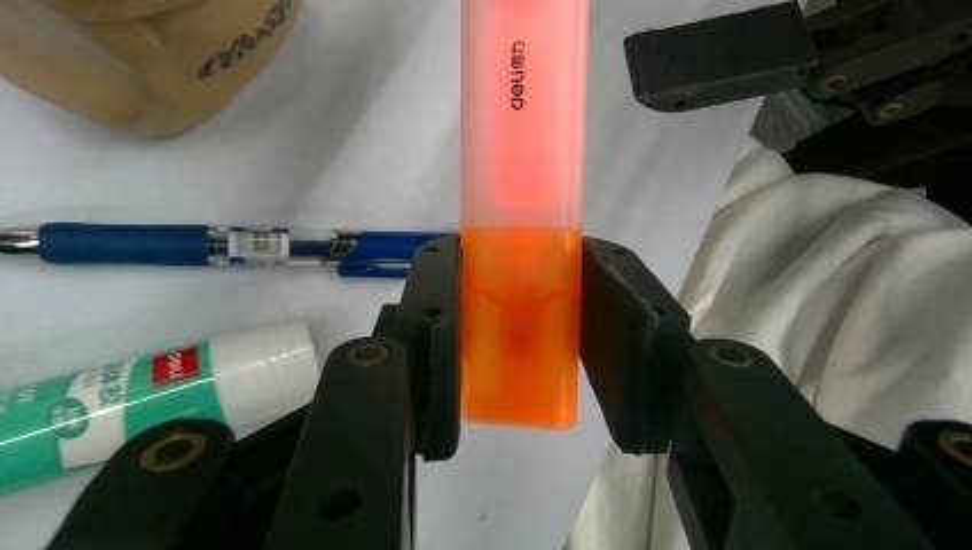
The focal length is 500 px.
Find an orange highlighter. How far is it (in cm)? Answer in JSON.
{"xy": [523, 35], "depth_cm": 8.3}
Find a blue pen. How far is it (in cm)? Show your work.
Position in the image: (365, 253)
Edges: (222, 265), (223, 228)
Size in pixels = sqrt((223 - 222)**2 + (265 - 228)**2) = 37 px
True size ~ 1.1 cm
Depth = focal length * true size / size in pixels = 500 * 1.1 / 37 = 14.9 cm
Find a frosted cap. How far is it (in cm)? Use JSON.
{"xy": [264, 358], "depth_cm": 13.2}
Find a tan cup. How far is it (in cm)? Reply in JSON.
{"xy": [143, 63], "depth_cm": 10.3}
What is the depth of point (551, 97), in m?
0.09
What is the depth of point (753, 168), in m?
0.29
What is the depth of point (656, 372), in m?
0.07
